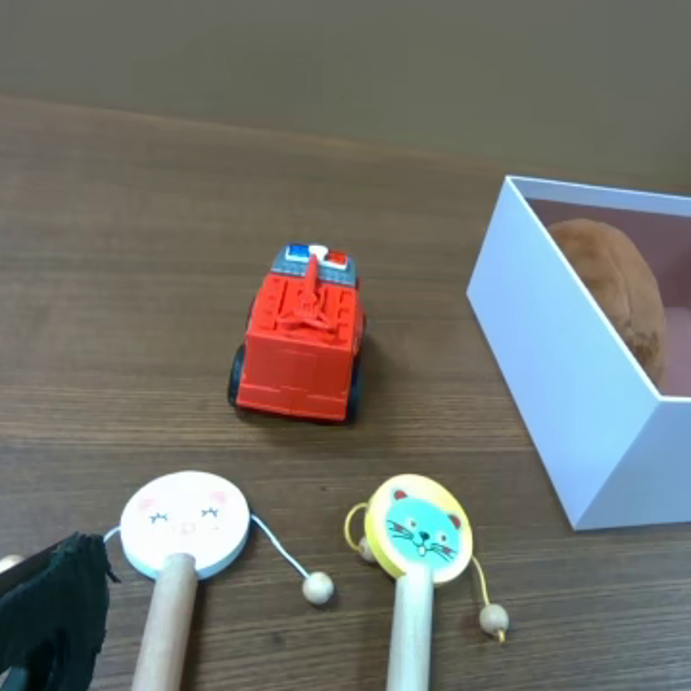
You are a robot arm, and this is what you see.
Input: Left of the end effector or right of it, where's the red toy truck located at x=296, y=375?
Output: left
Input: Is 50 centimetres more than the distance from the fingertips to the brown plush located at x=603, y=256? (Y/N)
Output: Y
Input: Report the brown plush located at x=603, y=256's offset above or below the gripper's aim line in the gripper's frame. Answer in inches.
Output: down 1.4 inches
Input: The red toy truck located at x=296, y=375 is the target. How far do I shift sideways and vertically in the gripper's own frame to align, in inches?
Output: left 2.0 inches, down 2.5 inches
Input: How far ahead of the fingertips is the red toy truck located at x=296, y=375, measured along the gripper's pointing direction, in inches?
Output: 6.9 inches
